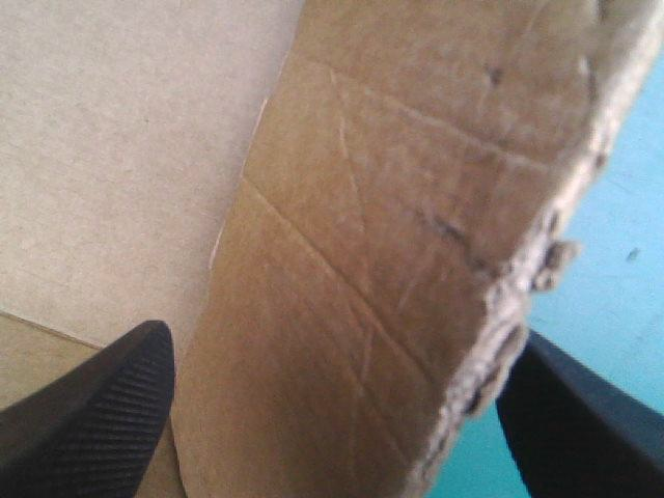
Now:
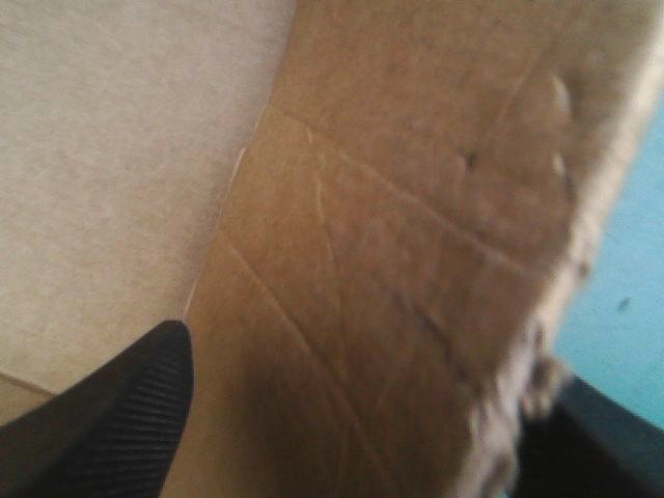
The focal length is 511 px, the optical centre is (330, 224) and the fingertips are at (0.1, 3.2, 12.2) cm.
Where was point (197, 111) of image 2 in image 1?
[214, 63]
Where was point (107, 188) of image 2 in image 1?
[127, 141]
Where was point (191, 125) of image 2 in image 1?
[208, 76]
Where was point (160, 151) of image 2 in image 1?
[178, 104]
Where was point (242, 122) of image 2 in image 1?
[259, 74]
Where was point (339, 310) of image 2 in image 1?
[363, 233]
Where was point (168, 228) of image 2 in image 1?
[189, 180]
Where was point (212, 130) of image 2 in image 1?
[229, 82]
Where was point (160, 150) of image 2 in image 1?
[178, 103]
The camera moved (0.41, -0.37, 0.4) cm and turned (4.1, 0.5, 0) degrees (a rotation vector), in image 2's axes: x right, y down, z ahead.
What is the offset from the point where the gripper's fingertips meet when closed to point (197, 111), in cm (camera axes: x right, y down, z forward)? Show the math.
Same point in image 1: (214, 63)
Lens distortion: small
Without the rotation = (214, 63) rotated by (-4.1, -0.5, 0) degrees = (212, 102)
Parallax in x = 212 - 197 = 15 px
Pixels from centre = 212 - 330 = -118 px
Depth = (focal length * move right - pixels from centre * move ahead) / parallax = (511 * 0.41 - (-118) * 0.4) / 15 = (209.51 - (-47.2)) / 15 = 256.71 / 15 = 17.1 cm
Right of the camera = (x - centre x) * depth / focal length = (197 - 330) * 17.1 / 511 = -4.5 cm
Down from the camera = (y - centre y) * depth / focal length = (111 - 224) * 17.1 / 511 = -3.8 cm
Offset = (right, down, depth) - fingertips = (-4.5, -3.8, 17.1) - (0.1, 3.2, 12.2) = (-4.6, -7.0, 4.9) cm
Between the fingers? no
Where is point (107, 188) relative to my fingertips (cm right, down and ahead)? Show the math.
Same point in image 1: (127, 141)
Lens distortion: small
Without the rotation = (127, 141) rotated by (-4.1, -0.5, 0) degrees = (124, 178)
Parallax in x = 124 - 107 = 17 px
Pixels from centre = 124 - 330 = -206 px
Depth = (focal length * move right - pixels from centre * move ahead) / parallax = (511 * 0.41 - (-206) * 0.4) / 17 = (209.51 - (-82.4)) / 17 = 291.91 / 17 = 17.2 cm
Right of the camera = (x - centre x) * depth / focal length = (107 - 330) * 17.2 / 511 = -7.5 cm
Down from the camera = (y - centre y) * depth / focal length = (188 - 224) * 17.2 / 511 = -1.2 cm
Offset = (right, down, depth) - fingertips = (-7.5, -1.2, 17.2) - (0.1, 3.2, 12.2) = (-7.6, -4.4, 5.0) cm
Between the fingers? no
